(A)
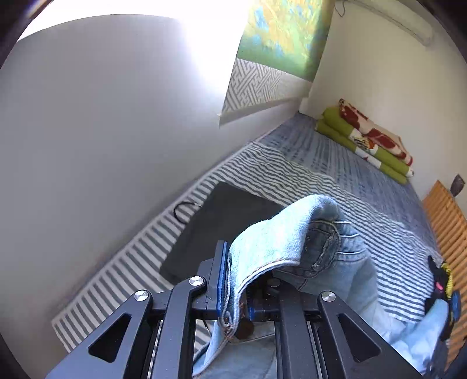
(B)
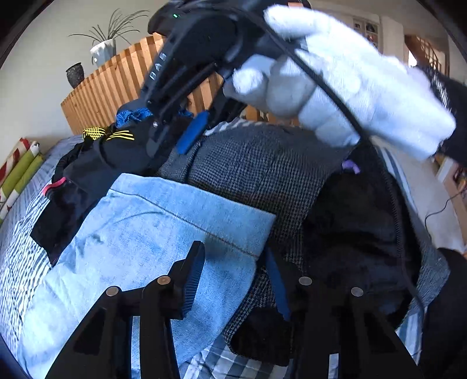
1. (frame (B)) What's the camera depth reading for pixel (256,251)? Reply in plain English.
The camera is 10.8 centimetres from pixel (256,251).
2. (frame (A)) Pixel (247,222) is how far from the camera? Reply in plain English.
About 41.4 centimetres from the camera.
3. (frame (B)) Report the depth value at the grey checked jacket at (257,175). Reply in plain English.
I'd estimate 13.5 centimetres.
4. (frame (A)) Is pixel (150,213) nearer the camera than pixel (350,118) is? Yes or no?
Yes.
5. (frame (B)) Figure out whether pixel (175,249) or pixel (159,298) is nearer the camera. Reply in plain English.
Pixel (159,298) is in front.
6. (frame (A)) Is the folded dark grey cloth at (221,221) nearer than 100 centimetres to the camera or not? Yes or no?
Yes.
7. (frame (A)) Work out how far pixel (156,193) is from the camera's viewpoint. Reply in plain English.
Somewhere near 41.6 centimetres.
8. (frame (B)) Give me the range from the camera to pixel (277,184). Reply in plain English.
Close to 12.5 centimetres.
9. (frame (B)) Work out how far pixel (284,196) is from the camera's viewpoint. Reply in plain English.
12.0 centimetres from the camera.
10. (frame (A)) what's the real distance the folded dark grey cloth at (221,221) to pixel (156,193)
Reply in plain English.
It comes to 17.8 centimetres.
